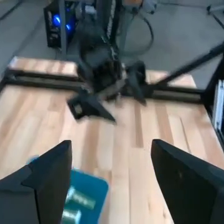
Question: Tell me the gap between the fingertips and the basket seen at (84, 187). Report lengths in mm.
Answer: The basket seen at (84, 187) is 374 millimeters away.

